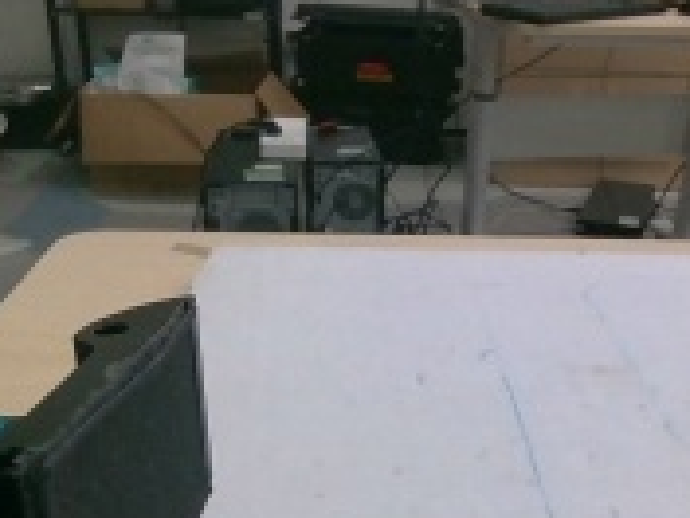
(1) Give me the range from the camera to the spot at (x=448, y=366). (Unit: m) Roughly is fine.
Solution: 0.33 meters
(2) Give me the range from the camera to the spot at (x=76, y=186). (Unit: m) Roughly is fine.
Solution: 2.61 meters
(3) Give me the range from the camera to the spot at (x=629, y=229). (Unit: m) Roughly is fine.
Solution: 2.25 meters
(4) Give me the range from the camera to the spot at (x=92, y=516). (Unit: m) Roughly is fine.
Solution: 0.07 meters
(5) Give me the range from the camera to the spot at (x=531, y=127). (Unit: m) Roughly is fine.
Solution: 1.92 meters
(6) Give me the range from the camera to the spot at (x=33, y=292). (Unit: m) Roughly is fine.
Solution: 0.44 meters
